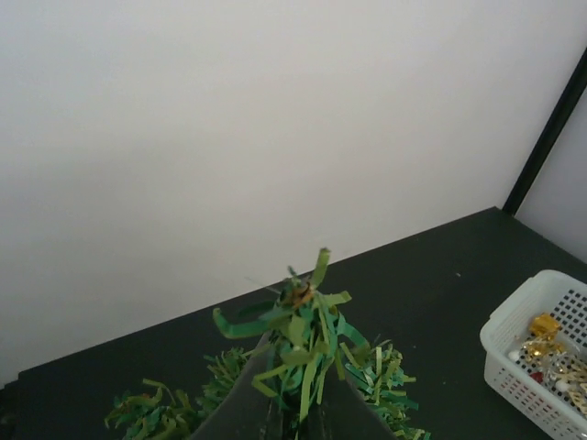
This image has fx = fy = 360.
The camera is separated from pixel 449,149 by 72.7 centimeters.
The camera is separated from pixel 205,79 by 42.0 centimeters.
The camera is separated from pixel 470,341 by 63.0 centimeters.
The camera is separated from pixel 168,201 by 49.0 centimeters.
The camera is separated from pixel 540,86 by 75.2 centimeters.
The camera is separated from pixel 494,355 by 49.7 centimeters.
